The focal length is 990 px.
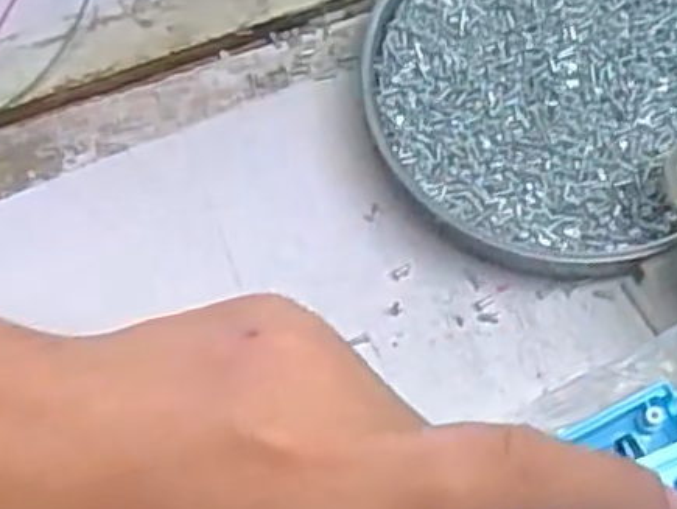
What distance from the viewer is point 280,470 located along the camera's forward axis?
0.596 ft

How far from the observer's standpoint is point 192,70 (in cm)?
36.4

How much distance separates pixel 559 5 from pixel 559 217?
0.272 feet

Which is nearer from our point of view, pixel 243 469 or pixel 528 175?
pixel 243 469

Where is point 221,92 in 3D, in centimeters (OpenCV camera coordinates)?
(-4.1, -5.8, 36.1)

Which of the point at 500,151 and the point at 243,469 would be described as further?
the point at 500,151

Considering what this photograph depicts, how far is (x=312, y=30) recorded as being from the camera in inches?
14.39

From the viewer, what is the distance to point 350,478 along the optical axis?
0.596 ft

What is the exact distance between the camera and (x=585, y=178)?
32.0cm

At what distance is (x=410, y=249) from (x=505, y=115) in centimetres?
5.7

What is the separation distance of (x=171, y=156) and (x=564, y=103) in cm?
13.7

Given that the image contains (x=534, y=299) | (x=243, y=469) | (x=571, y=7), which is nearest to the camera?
(x=243, y=469)

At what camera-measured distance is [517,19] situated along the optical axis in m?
0.349

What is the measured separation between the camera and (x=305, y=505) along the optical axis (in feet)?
0.593

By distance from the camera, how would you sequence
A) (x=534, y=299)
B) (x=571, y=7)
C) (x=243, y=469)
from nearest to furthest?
(x=243, y=469) < (x=534, y=299) < (x=571, y=7)

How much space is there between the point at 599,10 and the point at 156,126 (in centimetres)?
16.2

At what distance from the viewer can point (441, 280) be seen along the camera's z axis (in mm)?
322

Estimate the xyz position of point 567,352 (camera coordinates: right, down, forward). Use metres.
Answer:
(0.073, 0.031, 0.308)

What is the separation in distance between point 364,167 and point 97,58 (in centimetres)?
10.3

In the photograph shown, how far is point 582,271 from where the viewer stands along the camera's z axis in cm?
31.4

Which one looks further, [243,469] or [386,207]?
[386,207]

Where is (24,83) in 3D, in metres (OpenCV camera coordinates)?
(-0.108, -0.059, 0.359)
